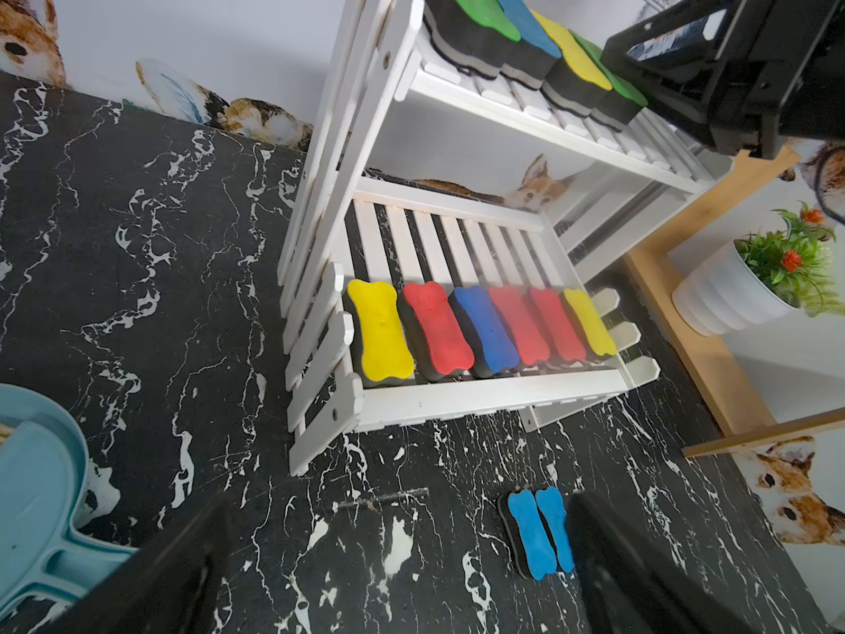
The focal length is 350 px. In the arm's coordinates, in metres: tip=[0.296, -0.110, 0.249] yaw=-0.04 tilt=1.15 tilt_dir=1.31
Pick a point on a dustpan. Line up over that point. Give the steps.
Dustpan: at (2, 549)
Going straight down, the gripper lands at: (266, 558)
Gap right in the image ~ -0.151 m
Gap up in the image ~ 0.001 m
Image right, in the arm's axes = (cos(yaw), sin(yaw)) = (cos(-0.04), sin(-0.04)) = (0.999, -0.040)
Image up, in the arm's axes = (-sin(yaw), cos(yaw)) = (0.040, 0.999)
Move = gap right * image right + gap up * image up = -0.151 * (0.999, -0.040) + 0.001 * (0.040, 0.999) = (-0.151, 0.007) m
Goal = tip + move = (0.296, -0.110) + (-0.151, 0.007) = (0.145, -0.103) m
Distance to move = sqrt((-0.151)**2 + 0.007**2) = 0.151 m
Lined up already (within 0.02 m)? 0.151 >= 0.02, so no
